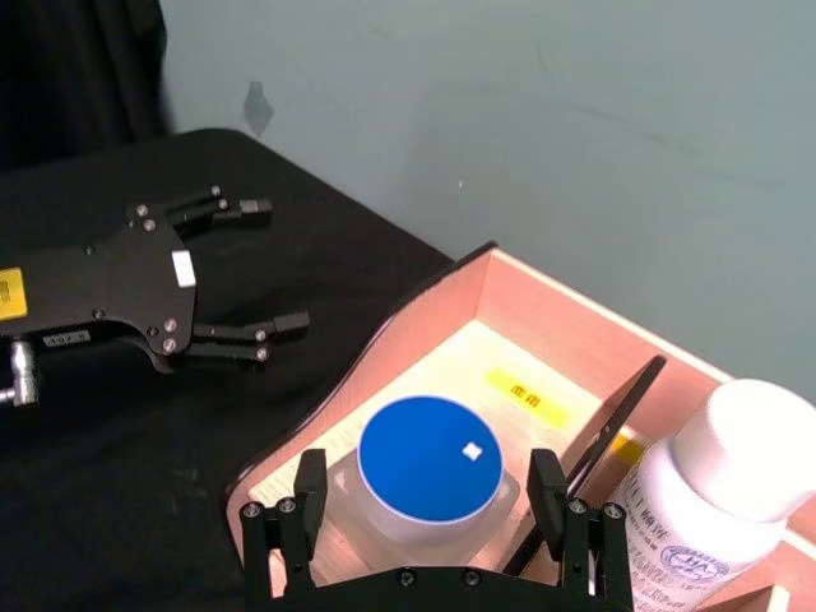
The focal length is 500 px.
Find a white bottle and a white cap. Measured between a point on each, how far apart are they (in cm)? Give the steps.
White bottle: pixel (709, 497), depth ≈ 14.7 cm
White cap: pixel (743, 451), depth ≈ 13.7 cm
Offset in the image plane ≈ 1.7 cm
Depth offset = 14.7 − 13.7 = 1.0 cm
Distance = √(offset in the image plane² + depth offset²) = √(1.7² + 1.0²) = 2.0 cm
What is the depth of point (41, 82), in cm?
72.9
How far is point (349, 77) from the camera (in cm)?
51.8
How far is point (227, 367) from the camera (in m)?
0.251
